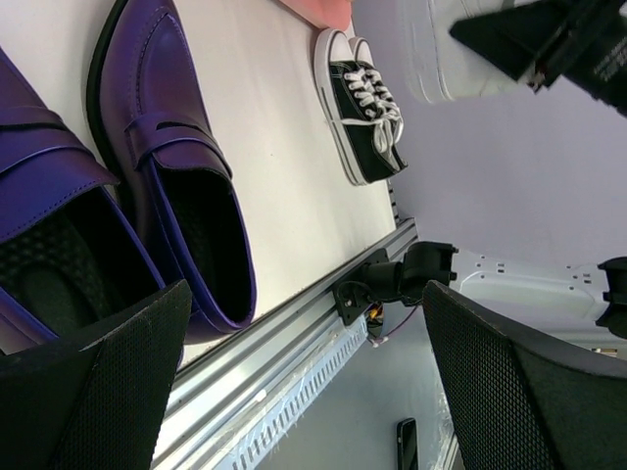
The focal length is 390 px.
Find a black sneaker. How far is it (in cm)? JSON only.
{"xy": [362, 121], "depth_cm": 61.9}
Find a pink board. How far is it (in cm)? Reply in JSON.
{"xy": [325, 14], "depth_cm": 60.7}
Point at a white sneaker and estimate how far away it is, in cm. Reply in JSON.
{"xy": [445, 70], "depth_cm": 36.2}
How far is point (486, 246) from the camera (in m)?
0.862
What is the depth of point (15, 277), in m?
0.222
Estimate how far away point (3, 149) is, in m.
0.184
